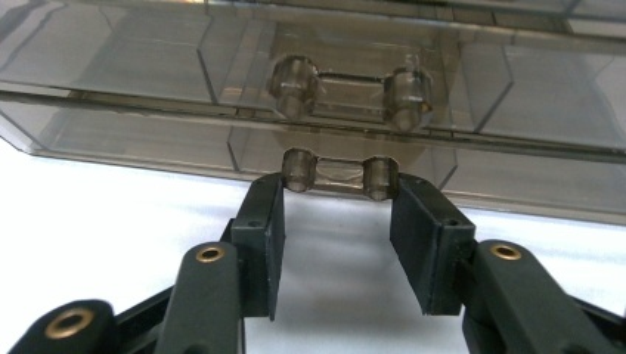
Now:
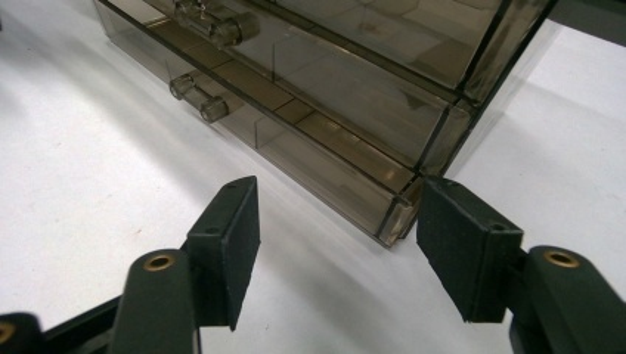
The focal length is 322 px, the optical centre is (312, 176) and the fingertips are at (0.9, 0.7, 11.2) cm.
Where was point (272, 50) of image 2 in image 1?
[504, 90]
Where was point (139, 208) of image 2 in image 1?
out of view
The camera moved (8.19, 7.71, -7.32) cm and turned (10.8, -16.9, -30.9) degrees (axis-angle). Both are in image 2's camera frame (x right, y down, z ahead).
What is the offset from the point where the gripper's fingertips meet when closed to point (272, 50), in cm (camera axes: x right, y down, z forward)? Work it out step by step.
Same point in image 1: (504, 90)
Lens distortion: small
With the camera's turn undone = (504, 90) rotated by (-10.8, 16.9, 30.9) degrees = (668, 306)
Shift in x = 668 - 272 = 396 px
Pixels from centre = 668 - 312 = 356 px
Depth = (focal length × move right - pixels from centre × move ahead) / shift = (322 × 8.19 - 356 × (-7.32)) / 396 = (2637.18 - (-2605.92)) / 396 = 5243.1 / 396 = 13.2 cm
Right of the camera = (x - centre x) × depth / focal length = (272 - 312) × 13.2 / 322 = -1.6 cm
Down from the camera = (y - centre y) × depth / focal length = (50 - 176) × 13.2 / 322 = -5.2 cm
Offset = (right, down, depth) - fingertips = (-1.6, -5.2, 13.2) - (0.9, 0.7, 11.2) = (-2.5, -5.9, 2.0) cm
Between the fingers? no
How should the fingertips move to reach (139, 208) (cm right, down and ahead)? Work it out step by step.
Same point in image 1: out of view, so can't triangulate
Depth by eye ≈ 13.8 cm
Right of the camera = (x - centre x) × depth / focal length = (139 - 312) × 13.8 / 322 = -7.4 cm
Down from the camera = (y - centre y) × depth / focal length = (208 - 176) × 13.8 / 322 = 1.4 cm
Offset = (right, down, depth) - fingertips = (-7.4, 1.4, 13.8) - (0.9, 0.7, 11.2) = (-8.3, 0.7, 2.6) cm
Between the fingers? no
